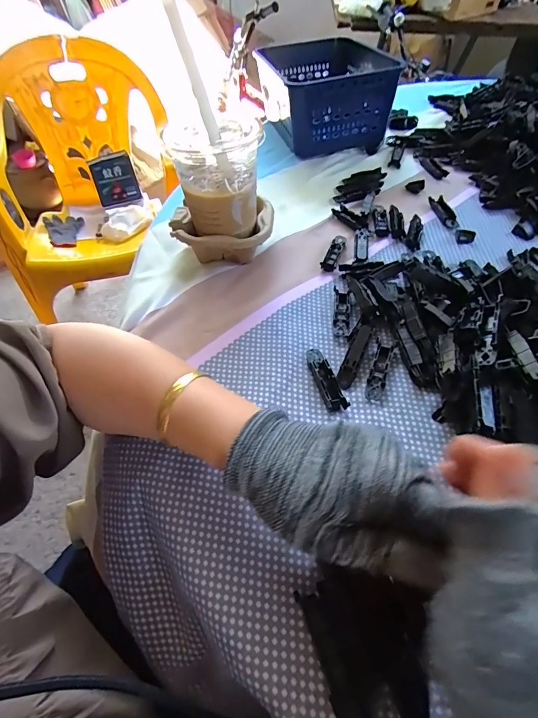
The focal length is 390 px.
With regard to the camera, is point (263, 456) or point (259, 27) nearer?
point (263, 456)

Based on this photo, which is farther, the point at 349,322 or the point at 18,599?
the point at 349,322

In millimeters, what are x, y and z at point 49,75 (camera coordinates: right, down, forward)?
(-724, -935, 1292)

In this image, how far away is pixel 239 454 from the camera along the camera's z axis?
0.21 m

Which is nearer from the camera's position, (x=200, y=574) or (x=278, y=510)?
(x=278, y=510)

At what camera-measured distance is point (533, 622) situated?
0.404 ft

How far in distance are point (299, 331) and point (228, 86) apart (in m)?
2.11

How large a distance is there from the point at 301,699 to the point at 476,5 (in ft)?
7.72

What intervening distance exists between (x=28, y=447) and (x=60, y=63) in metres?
1.52

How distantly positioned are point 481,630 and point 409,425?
7.47 inches

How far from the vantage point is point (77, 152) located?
1384mm

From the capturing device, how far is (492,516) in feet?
0.44

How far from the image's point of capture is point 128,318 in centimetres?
38.4

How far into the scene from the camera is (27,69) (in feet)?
4.07

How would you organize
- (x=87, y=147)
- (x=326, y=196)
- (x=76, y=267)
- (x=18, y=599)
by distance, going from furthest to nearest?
(x=87, y=147)
(x=76, y=267)
(x=326, y=196)
(x=18, y=599)

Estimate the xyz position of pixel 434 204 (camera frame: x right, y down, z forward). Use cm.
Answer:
(21.4, -20.0, 50.7)

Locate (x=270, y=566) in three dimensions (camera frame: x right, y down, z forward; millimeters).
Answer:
(1, 130, 244)

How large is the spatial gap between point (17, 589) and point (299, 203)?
18.93 inches

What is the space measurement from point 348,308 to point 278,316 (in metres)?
0.07

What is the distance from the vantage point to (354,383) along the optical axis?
1.086ft

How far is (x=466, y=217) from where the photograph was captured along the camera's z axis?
496 millimetres

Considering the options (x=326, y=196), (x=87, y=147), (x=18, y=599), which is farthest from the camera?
(x=87, y=147)

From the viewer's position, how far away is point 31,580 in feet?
0.76
